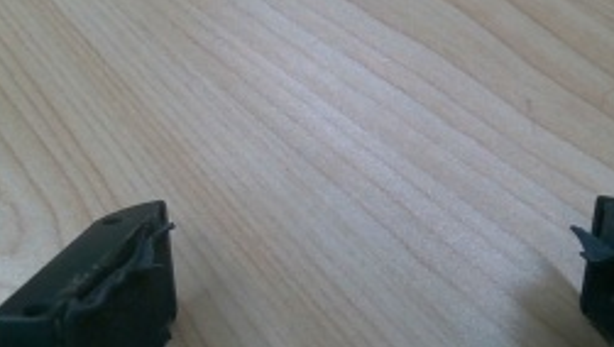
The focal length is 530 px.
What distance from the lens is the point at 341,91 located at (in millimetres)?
128

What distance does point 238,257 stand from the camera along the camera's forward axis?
107mm

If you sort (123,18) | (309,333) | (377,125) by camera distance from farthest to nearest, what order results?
1. (123,18)
2. (377,125)
3. (309,333)

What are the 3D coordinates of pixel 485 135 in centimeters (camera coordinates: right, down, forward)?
(4.1, -0.9, 12.0)

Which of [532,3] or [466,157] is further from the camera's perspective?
[532,3]

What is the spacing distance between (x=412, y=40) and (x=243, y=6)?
4.6 centimetres

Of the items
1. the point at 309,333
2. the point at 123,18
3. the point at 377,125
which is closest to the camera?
the point at 309,333

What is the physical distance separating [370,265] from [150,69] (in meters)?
0.073

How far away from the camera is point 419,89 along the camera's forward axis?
128mm

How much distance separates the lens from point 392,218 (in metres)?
0.110

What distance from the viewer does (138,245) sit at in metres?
0.078

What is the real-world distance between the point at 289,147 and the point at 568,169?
0.062 metres

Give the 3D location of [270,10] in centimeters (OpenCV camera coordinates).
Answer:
(-0.9, -4.3, 14.3)

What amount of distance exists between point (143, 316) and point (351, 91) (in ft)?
0.242

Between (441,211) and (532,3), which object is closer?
(441,211)

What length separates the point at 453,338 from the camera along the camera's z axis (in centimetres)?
9.7

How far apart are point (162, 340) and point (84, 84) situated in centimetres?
7.1

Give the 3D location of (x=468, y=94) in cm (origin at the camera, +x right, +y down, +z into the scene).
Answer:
(3.9, -1.9, 12.6)

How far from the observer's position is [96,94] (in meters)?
0.130

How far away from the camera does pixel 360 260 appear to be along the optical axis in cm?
10.6

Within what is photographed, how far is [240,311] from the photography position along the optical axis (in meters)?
0.101

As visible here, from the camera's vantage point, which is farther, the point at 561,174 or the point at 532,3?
the point at 532,3

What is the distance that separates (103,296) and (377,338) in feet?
0.171
